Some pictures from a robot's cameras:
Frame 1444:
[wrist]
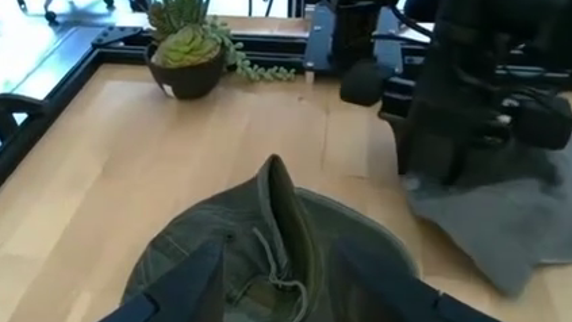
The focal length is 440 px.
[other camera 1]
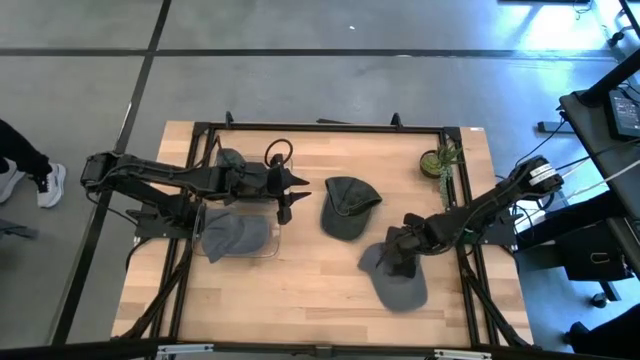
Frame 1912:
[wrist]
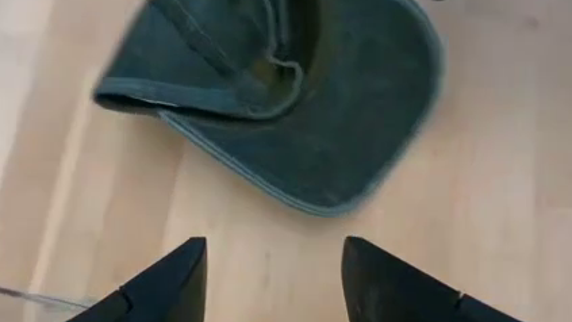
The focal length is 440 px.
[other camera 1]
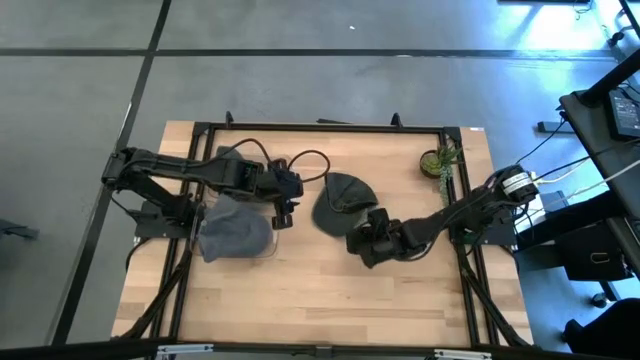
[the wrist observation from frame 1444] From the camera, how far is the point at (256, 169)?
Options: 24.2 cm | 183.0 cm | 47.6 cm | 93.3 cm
47.6 cm
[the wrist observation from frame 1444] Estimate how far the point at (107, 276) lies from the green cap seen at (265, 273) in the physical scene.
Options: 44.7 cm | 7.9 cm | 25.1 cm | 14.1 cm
14.1 cm
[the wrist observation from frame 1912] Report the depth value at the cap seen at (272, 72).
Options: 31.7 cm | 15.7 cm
31.7 cm
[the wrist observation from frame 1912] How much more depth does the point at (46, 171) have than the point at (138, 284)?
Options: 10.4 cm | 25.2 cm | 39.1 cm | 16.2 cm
25.2 cm
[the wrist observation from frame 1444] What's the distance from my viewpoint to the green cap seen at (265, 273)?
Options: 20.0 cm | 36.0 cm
36.0 cm
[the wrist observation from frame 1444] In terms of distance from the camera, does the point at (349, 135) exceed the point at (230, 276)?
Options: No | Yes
Yes
